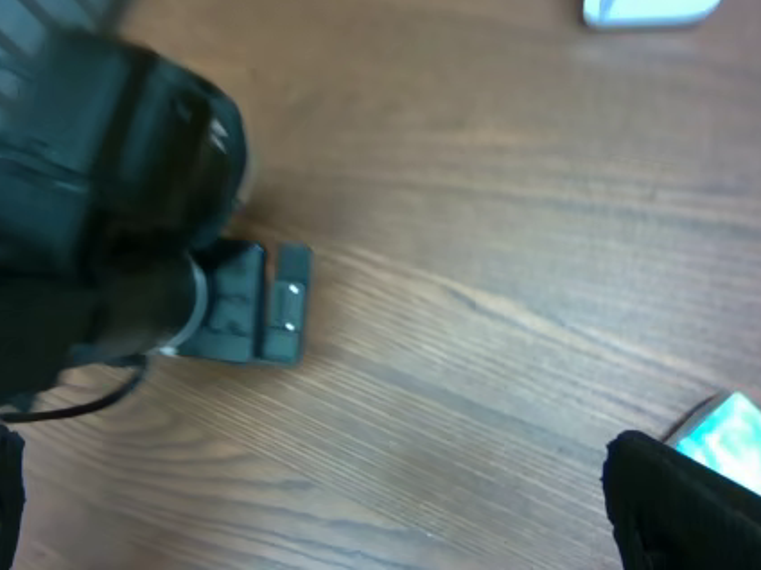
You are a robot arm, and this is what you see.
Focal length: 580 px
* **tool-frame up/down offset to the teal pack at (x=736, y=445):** Down 6.5 in.
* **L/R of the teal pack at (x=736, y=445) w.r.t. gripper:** Right.
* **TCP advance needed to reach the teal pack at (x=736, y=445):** 6.9 in.
